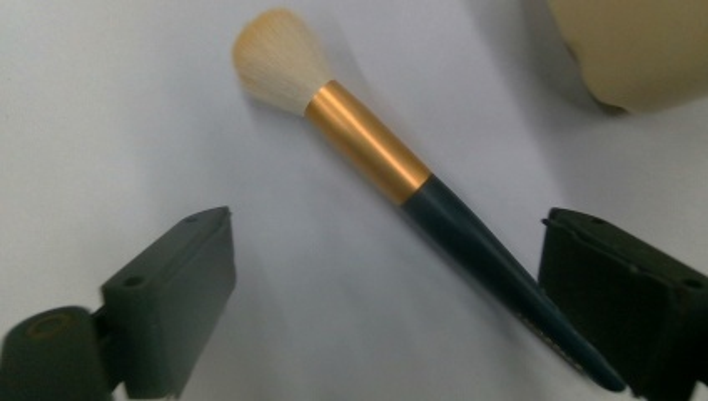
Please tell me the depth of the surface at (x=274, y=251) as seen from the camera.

roughly 0.139 m

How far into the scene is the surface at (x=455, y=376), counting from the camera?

roughly 0.135 m

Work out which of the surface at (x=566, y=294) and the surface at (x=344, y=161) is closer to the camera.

the surface at (x=566, y=294)

